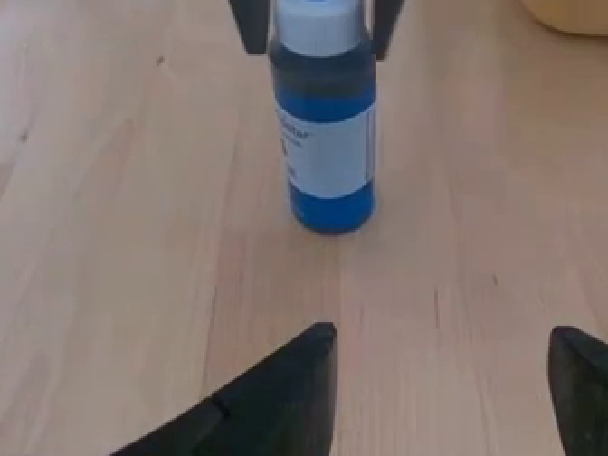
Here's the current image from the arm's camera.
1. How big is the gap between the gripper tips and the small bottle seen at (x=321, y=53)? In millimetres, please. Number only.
111
